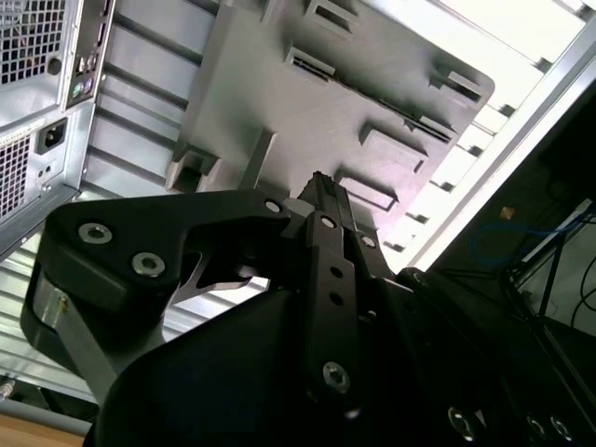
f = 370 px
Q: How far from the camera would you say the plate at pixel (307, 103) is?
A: about 300 millimeters
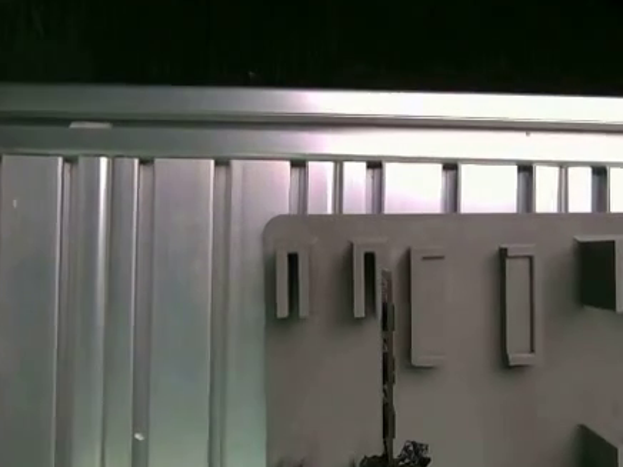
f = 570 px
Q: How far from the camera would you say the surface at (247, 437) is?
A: about 293 millimeters
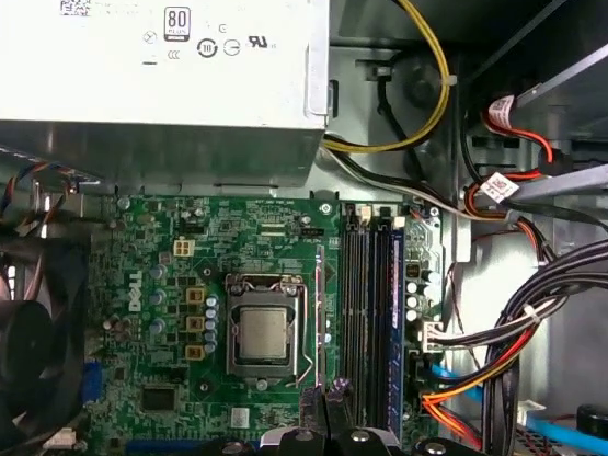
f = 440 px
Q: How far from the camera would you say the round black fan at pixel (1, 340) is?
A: about 165 millimeters
